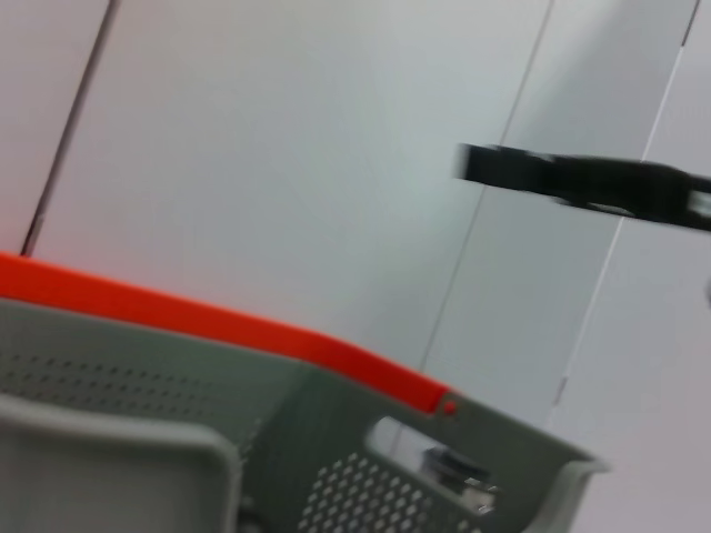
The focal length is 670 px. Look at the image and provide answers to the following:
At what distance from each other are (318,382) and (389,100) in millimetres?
238

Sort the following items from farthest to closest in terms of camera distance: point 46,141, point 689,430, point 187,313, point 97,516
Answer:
1. point 689,430
2. point 187,313
3. point 46,141
4. point 97,516

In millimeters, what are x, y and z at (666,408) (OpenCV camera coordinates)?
(412, 179, 888)

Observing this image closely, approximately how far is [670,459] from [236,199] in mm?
691

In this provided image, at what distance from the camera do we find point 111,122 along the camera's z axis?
0.402m

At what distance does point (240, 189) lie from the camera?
0.478 metres

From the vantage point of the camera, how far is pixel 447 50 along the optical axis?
1.959 feet

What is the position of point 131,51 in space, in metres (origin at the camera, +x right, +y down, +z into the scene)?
(-0.127, -0.129, 0.401)

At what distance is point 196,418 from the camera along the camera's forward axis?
1.550 ft

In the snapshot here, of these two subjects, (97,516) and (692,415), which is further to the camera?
(692,415)

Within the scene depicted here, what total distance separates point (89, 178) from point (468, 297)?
0.435m

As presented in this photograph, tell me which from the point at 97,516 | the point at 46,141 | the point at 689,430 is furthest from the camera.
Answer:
the point at 689,430

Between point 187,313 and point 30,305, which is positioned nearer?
point 30,305

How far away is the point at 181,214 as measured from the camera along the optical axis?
0.450 metres

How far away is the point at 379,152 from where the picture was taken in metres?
0.569

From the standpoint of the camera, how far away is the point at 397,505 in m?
0.471

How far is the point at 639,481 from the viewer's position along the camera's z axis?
888mm

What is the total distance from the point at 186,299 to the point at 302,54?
19.4cm

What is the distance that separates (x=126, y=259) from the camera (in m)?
0.430

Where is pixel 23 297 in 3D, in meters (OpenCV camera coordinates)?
(-0.181, 0.015, 0.380)

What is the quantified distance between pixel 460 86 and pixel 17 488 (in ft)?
1.801

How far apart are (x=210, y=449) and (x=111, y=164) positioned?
282 mm

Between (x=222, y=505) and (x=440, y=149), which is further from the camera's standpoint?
(x=440, y=149)
